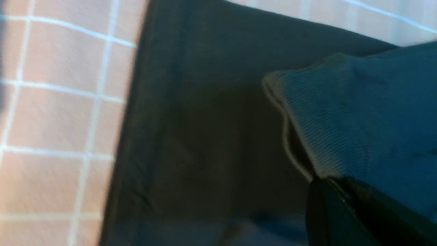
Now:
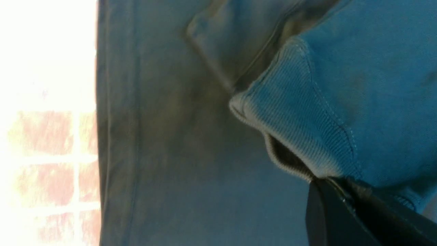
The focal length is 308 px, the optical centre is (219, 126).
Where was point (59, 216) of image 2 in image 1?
out of view
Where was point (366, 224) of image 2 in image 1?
on the gripper
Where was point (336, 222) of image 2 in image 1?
on the gripper
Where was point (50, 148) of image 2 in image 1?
out of view
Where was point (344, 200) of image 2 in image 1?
on the gripper
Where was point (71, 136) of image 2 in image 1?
out of view
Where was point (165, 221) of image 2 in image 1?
out of view
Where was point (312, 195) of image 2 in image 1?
on the gripper
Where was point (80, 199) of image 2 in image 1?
out of view
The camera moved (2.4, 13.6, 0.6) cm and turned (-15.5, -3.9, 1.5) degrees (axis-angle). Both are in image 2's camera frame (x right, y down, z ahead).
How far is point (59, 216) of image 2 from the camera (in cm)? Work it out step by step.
Same point in image 1: out of view, so can't triangulate
Depth ≈ 23.0 cm
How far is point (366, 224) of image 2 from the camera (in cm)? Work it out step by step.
Same point in image 1: it moves with the camera, so can't triangulate
Depth ≈ 9.4 cm
